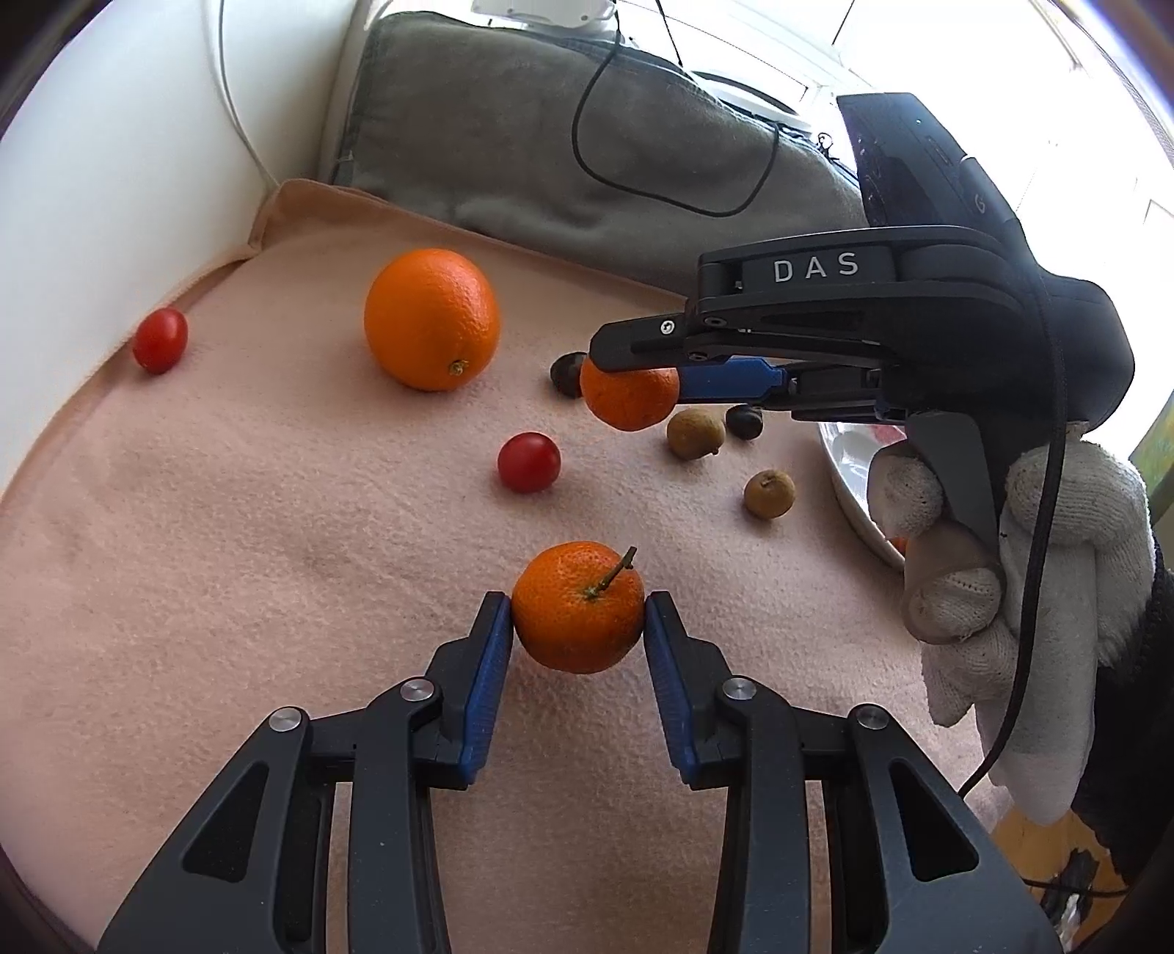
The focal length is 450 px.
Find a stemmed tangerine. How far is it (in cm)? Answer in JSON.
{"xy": [580, 607], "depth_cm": 10.7}
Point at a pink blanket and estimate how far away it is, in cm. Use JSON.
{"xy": [221, 558], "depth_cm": 11.2}
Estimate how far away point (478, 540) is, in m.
0.15
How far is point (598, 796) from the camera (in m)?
0.11
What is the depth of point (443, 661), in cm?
8.9
